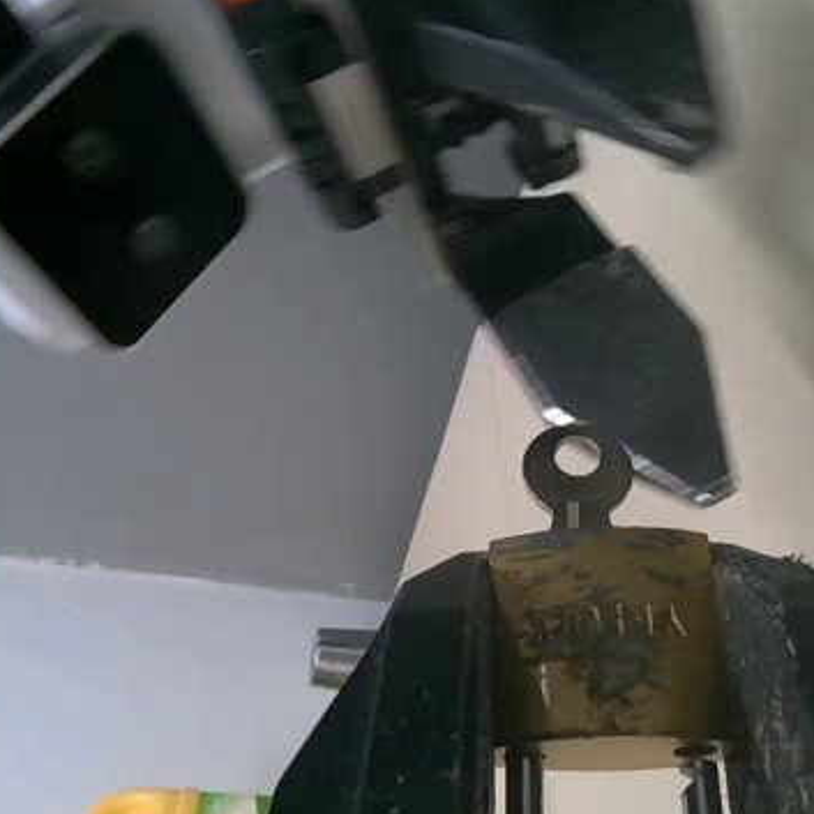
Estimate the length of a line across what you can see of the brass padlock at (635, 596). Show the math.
Real size ≈ 2.1 cm
Opposite edges: (497, 600), (712, 594)
Size in the image = √((712 - 497)² + (600 - 594)²) = 215 px
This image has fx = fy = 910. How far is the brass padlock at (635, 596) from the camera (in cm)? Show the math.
Distance from the camera = focal length · real size / size in the image = 910 · 2.1 / 215 = 8.9 cm
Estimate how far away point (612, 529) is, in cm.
9.5
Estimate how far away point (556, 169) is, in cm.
15.8
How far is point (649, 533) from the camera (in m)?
0.094
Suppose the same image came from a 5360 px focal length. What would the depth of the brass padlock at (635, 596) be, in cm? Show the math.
Distance from the camera = focal length · real size / size in the image = 5360 · 2.1 / 215 = 52.4 cm
